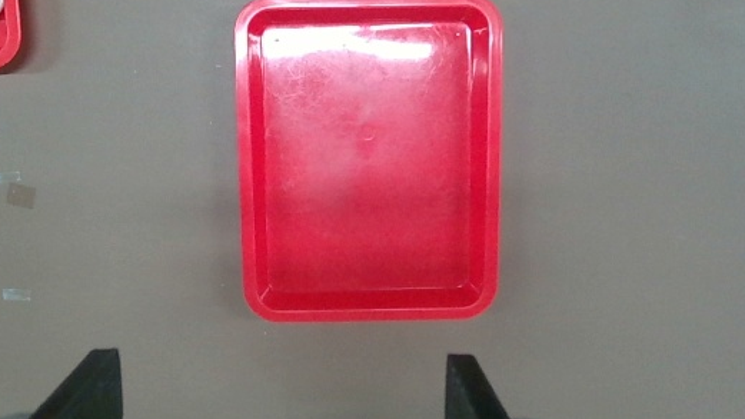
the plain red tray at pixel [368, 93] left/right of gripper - Right
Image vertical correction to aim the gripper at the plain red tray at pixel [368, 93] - Up
